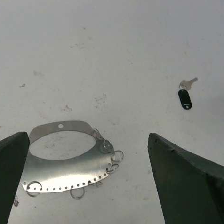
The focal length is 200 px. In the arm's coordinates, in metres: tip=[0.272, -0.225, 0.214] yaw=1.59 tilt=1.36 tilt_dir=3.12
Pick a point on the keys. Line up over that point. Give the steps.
Keys: pixel (185, 98)
Going straight down, the gripper lands at: (68, 180)
Offset right in the picture ≈ 0.236 m
Offset up in the picture ≈ 0.178 m
Picture right, in the arm's axes = (cos(yaw), sin(yaw)) = (cos(1.59), sin(1.59)) = (-0.019, 1.000)
Picture up, in the arm's axes = (-sin(yaw), cos(yaw)) = (-1.000, -0.019)
Move = offset right × picture right + offset up × picture up = 0.236 × (-0.019, 1.000) + 0.178 × (-1.000, -0.019) = (-0.182, 0.233) m
Goal = tip + move = (0.272, -0.225) + (-0.182, 0.233) = (0.090, 0.008) m
Length of the move = √((-0.182)² + 0.233²) = 0.296 m
Lined up to begin with (within 0.02 m)? 0.296 ≥ 0.02, so no
